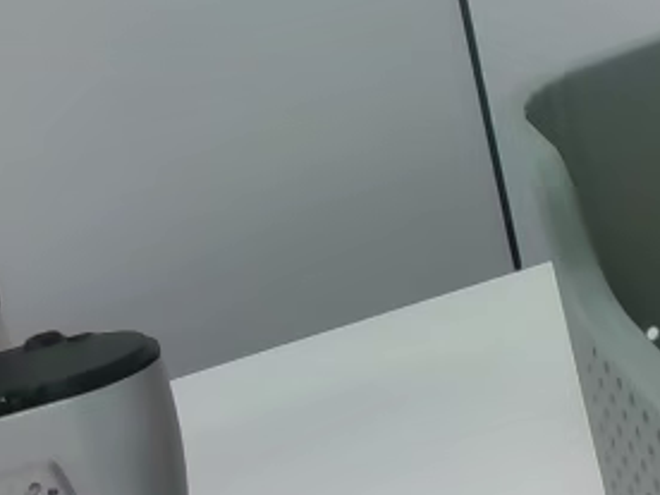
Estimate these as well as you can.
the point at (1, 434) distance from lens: 259 mm.
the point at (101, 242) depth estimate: 827 mm.
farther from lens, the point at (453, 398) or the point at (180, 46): The point at (180, 46).
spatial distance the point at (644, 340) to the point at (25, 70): 508 mm.
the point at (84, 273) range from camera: 831 mm.
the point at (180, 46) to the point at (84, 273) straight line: 144 mm.
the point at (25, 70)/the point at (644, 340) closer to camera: The point at (644, 340).
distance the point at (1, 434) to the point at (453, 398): 427 mm.
